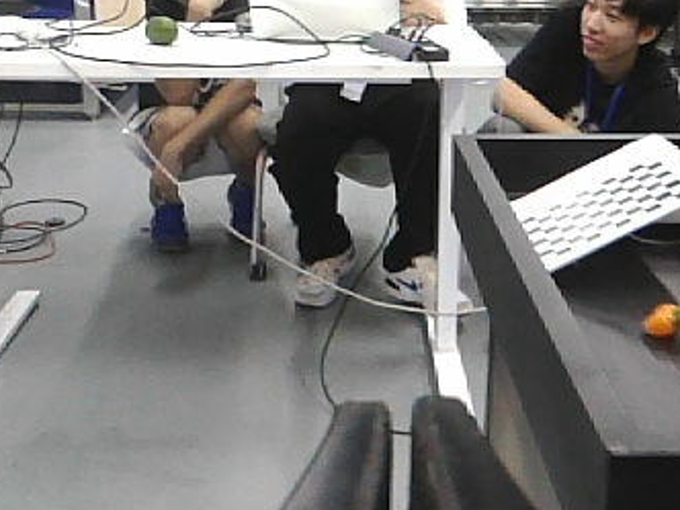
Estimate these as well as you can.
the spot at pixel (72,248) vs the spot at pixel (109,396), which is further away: spot at pixel (72,248)
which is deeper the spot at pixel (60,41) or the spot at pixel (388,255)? spot at pixel (388,255)
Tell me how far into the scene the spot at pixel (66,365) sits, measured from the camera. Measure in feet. 8
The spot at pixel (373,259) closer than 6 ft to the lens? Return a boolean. False
